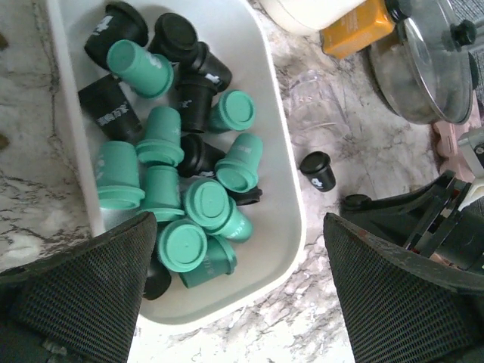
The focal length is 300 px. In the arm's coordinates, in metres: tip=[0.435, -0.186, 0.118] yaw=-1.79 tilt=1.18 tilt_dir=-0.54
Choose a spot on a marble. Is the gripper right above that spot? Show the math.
Marble: at (295, 324)
Spot straight below the gripper: (171, 224)
Offset right in the image: about 0.166 m
Offset up in the image: about -0.099 m
Image right, in the arm's axes = (cos(yaw), sin(yaw)) = (cos(-1.79), sin(-1.79)) = (-0.217, -0.976)
Image up, in the arm's axes = (-sin(yaw), cos(yaw)) = (0.976, -0.217)
Move = offset right * image right + offset up * image up = 0.166 * (-0.217, -0.976) + (-0.099) * (0.976, -0.217) = (-0.133, -0.141) m
New position = tip + move = (0.435, -0.186) + (-0.133, -0.141) = (0.302, -0.327) m
Length of the move = sqrt((-0.133)^2 + (-0.141)^2) = 0.194 m
Lined up (within 0.02 m)? 0.194 >= 0.02, so no
